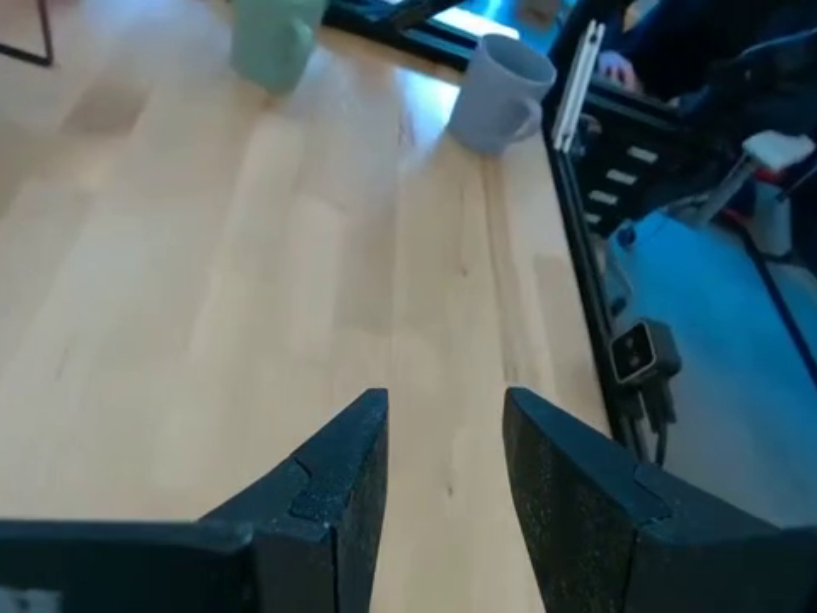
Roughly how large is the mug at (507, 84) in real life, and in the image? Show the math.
True size ≈ 12.1 cm
Edge pixels: (484, 152), (522, 43)
Apparent size = √((522 - 484)² + (152 - 43)²) = 115 px
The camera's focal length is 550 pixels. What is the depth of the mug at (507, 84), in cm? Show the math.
Depth = focal length × true size / apparent size = 550 × 12.1 / 115 = 57.9 cm
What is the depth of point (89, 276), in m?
0.37
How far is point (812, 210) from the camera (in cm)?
245.4
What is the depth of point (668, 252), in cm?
214.2
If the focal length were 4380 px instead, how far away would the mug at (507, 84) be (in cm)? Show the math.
Depth = focal length × true size / apparent size = 4380 × 12.1 / 115 = 460.9 cm
